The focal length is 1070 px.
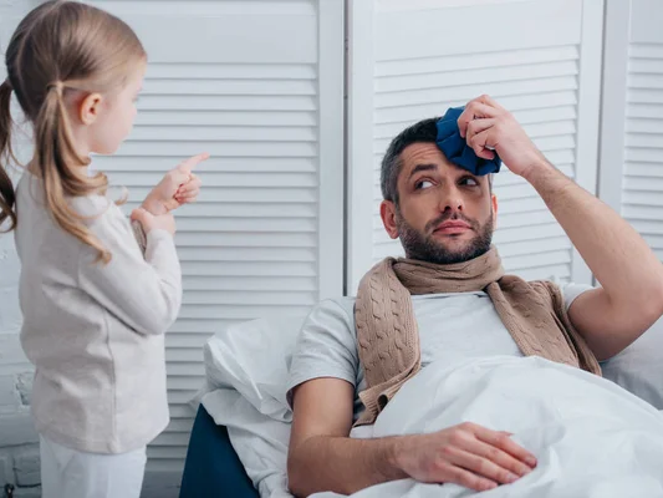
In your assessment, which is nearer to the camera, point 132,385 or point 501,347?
point 132,385

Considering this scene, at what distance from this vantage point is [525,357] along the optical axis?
166cm

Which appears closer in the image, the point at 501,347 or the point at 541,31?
the point at 501,347

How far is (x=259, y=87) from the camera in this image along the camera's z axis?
7.32ft

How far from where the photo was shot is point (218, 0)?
2205 millimetres

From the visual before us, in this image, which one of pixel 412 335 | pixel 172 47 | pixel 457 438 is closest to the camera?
pixel 457 438

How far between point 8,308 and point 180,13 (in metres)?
0.73

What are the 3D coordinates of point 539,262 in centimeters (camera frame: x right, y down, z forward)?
(47, 3, 244)

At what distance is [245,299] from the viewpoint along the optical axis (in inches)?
92.3

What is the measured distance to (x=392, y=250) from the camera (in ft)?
7.75

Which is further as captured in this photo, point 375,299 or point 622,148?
point 622,148

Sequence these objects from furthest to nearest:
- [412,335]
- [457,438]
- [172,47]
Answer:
[172,47], [412,335], [457,438]

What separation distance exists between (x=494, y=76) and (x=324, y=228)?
0.49 metres

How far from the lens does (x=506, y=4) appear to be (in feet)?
7.53

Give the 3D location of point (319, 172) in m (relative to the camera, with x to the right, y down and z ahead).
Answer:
(-0.03, -0.16, 2.28)

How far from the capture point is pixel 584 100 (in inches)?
94.8

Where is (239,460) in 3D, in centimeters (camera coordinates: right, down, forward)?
(-16, 37, 188)

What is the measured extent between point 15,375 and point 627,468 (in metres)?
1.45

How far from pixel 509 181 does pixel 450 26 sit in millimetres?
367

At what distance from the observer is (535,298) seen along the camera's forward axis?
74.8 inches

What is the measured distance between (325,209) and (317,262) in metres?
0.12

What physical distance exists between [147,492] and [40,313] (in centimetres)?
112

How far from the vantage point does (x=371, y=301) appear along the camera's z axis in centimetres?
188
